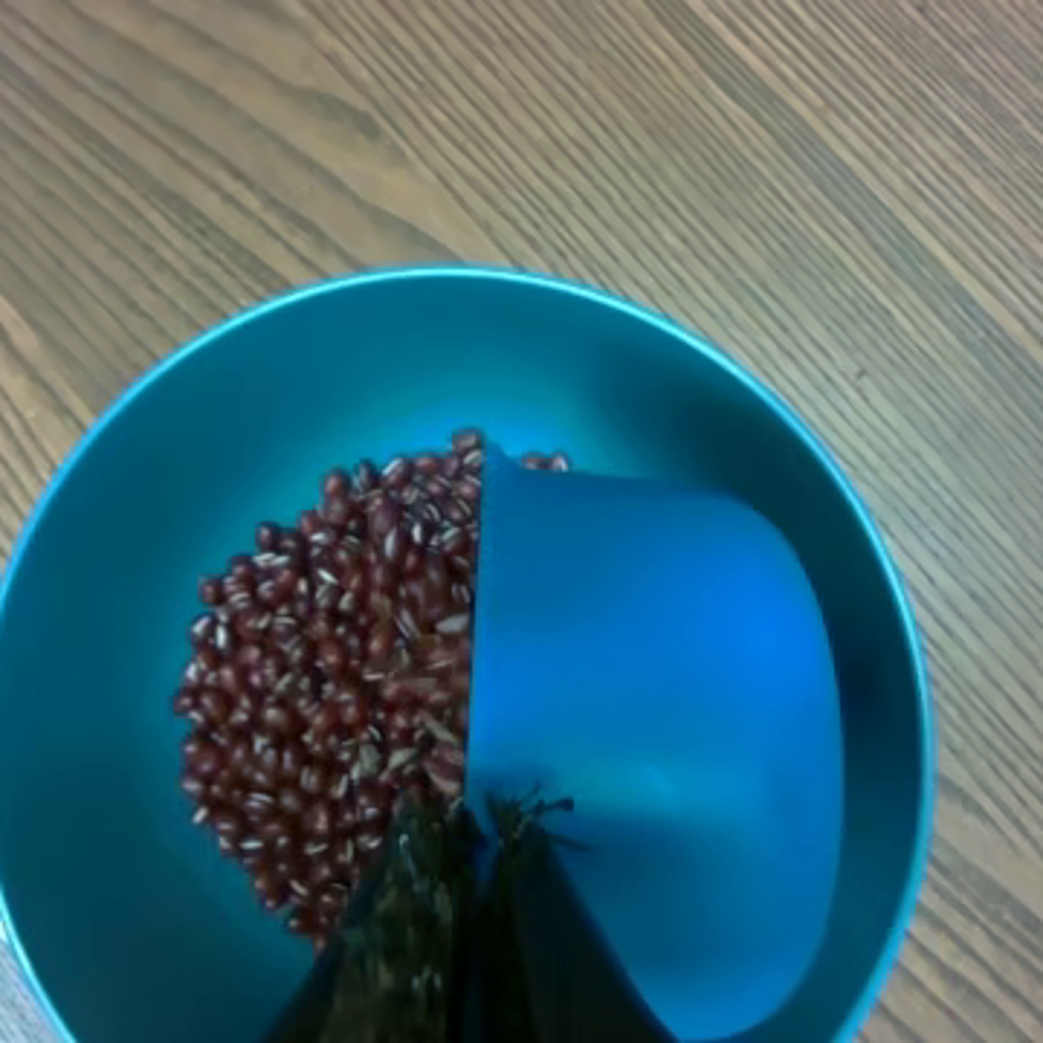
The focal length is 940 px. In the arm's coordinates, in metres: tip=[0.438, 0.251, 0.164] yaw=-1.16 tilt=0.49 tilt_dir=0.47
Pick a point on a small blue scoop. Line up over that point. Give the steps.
Small blue scoop: pixel (656, 696)
Going straight down, the gripper lands at: (513, 677)
Offset right in the picture: about 0.020 m
Offset up in the picture: about 0.015 m, ignoring height (the point only appears below the landing spot because of the viewpoint)
Picture right, in the arm's axes = (cos(yaw), sin(yaw)) = (cos(-1.16), sin(-1.16)) = (0.399, -0.917)
Picture up, in the arm's axes = (-sin(yaw), cos(yaw)) = (0.917, 0.399)
Move = offset right * picture right + offset up * picture up = 0.020 * (0.399, -0.917) + 0.015 * (0.917, 0.399) = (0.022, -0.012) m
Goal = tip + move = (0.438, 0.251) + (0.022, -0.012) = (0.460, 0.239) m
Distance to move = sqrt(0.022^2 + (-0.012)^2) = 0.025 m
Lined up before the move (within 0.02 m)? 0.025 >= 0.02, so no
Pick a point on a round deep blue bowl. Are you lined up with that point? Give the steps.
Round deep blue bowl: pixel (378, 360)
Going straight down, the gripper lands at: (513, 677)
Offset right in the picture: about -0.027 m
Offset up in the picture: about 0.074 m
Picture right, in the arm's axes = (cos(yaw), sin(yaw)) = (cos(-1.16), sin(-1.16)) = (0.399, -0.917)
Picture up, in the arm's axes = (-sin(yaw), cos(yaw)) = (0.917, 0.399)
Move = offset right * picture right + offset up * picture up = -0.027 * (0.399, -0.917) + 0.074 * (0.917, 0.399) = (0.057, 0.054) m
Goal = tip + move = (0.438, 0.251) + (0.057, 0.054) = (0.495, 0.305) m
Distance to move = sqrt(0.057^2 + 0.054^2) = 0.079 m
Lined up (within 0.02 m)? 0.079 >= 0.02, so no
